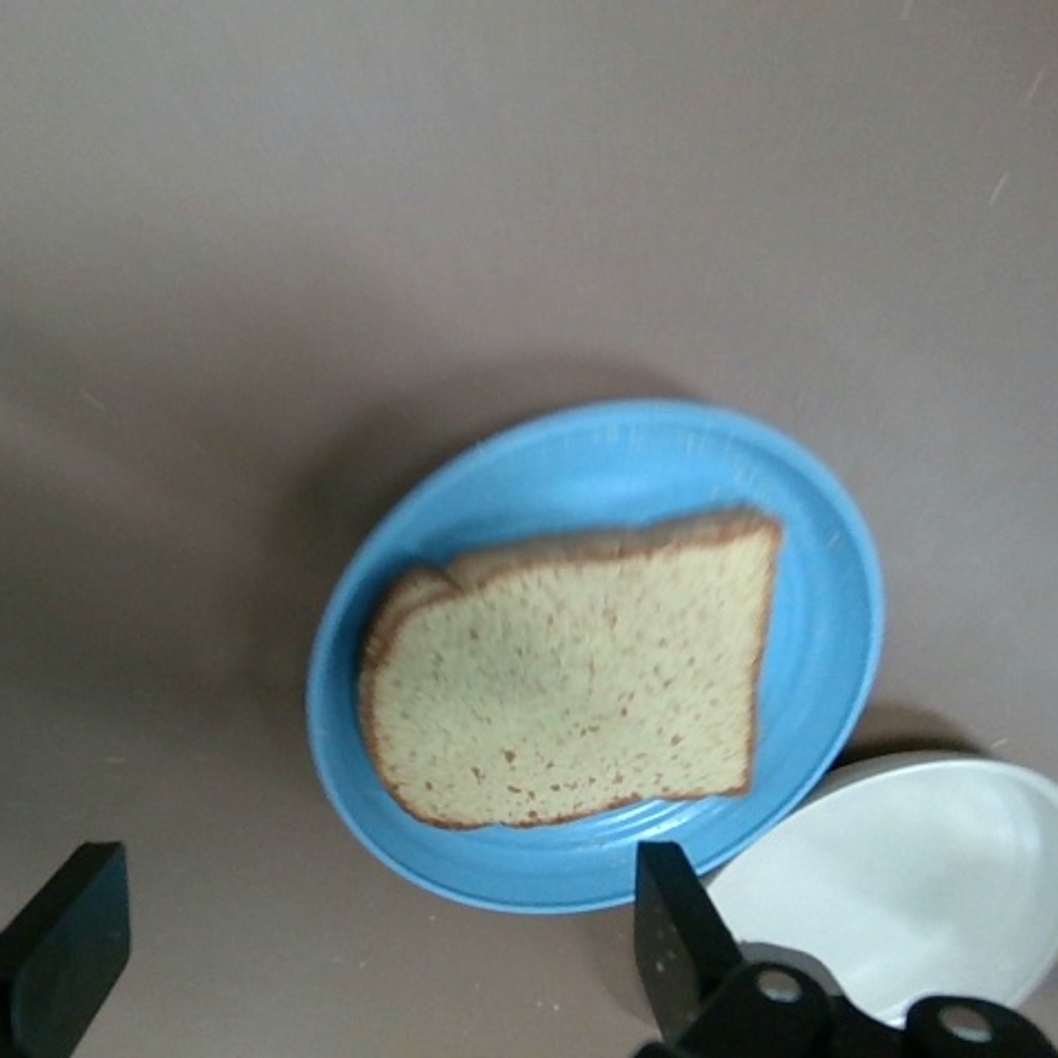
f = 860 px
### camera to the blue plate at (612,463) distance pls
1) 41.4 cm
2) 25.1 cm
2

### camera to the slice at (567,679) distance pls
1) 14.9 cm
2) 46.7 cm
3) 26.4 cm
3

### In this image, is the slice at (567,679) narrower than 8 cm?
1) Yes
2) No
2

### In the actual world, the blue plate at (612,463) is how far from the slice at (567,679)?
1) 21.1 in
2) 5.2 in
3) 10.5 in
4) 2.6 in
4

